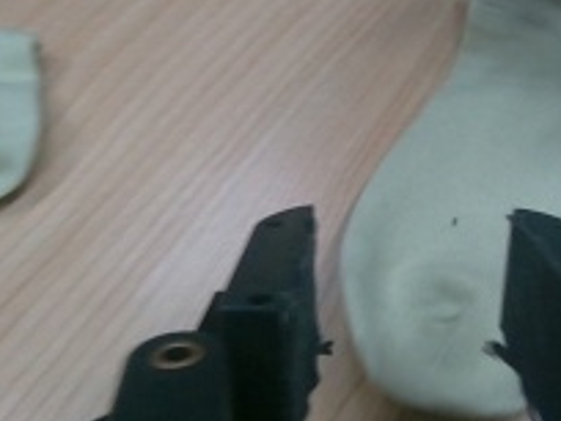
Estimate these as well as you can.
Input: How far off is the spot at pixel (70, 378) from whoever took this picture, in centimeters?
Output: Approximately 14 centimeters.
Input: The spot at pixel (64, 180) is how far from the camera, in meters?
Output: Looks like 0.18 meters.
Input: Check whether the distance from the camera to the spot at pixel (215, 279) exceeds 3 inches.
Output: yes
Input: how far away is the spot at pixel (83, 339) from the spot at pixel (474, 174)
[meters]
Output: ~0.11 meters
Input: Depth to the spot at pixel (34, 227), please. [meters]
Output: Estimated at 0.17 meters.
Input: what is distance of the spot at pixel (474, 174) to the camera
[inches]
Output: 7 inches from the camera.
